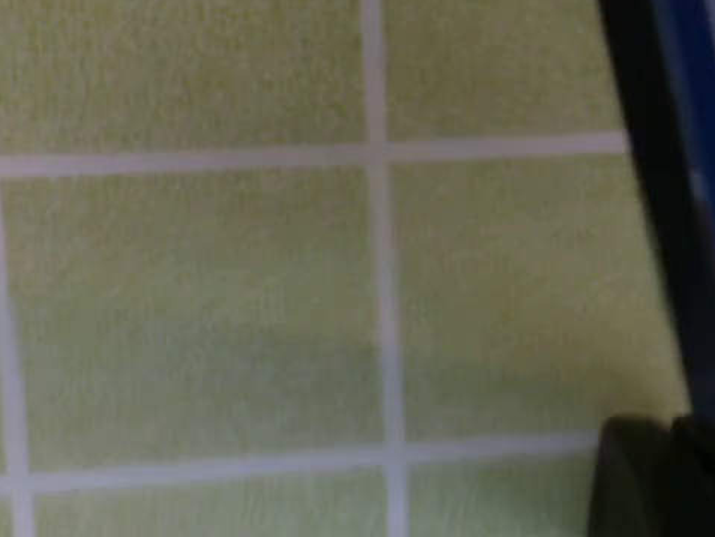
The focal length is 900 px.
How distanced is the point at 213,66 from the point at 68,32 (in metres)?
0.018

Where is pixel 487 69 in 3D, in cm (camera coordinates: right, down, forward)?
(1.7, -2.5, 11.7)

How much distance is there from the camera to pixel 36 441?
0.114m

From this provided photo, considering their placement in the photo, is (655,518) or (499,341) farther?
(499,341)

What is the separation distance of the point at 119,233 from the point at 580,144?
6.0 centimetres

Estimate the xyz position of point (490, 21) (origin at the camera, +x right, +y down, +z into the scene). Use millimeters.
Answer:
(17, -31, 116)

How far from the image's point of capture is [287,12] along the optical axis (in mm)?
112

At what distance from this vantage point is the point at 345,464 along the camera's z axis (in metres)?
0.120

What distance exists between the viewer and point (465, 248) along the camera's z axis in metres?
0.119

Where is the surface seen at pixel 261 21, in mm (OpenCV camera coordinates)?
(-12, -31, 112)

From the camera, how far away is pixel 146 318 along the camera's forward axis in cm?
11.4

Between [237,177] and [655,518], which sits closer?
[655,518]

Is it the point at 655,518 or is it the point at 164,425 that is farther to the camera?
the point at 164,425

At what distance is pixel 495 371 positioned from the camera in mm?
122

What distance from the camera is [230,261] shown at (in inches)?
4.51

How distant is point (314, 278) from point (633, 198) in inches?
1.71

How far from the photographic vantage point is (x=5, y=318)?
0.111 metres

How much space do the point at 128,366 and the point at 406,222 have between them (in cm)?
4.0

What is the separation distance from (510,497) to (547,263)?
0.105ft

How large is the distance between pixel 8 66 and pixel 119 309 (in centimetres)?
3.2

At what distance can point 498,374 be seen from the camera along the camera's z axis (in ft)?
0.400
